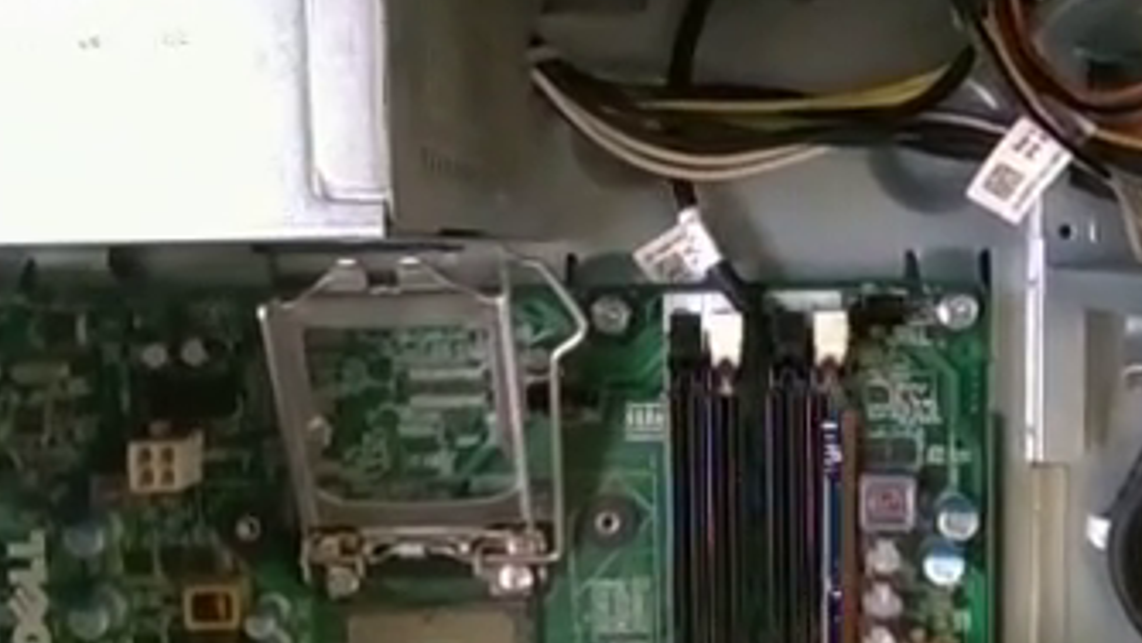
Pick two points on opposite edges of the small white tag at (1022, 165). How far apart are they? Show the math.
Real span ≈ 1.8 cm
Edge pixels: (988, 209), (1048, 134)
Span in the image = sqrt((1048 - 988)^2 + (209 - 134)^2) = 96 px
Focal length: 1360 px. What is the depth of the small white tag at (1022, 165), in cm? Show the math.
Depth = focal length * real span / span in the image = 1360 * 1.8 / 96 = 25.5 cm
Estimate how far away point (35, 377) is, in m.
0.28
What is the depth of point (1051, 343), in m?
0.29
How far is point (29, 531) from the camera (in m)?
0.28
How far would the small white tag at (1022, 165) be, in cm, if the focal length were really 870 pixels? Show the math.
Depth = focal length * real span / span in the image = 870 * 1.8 / 96 = 16.3 cm
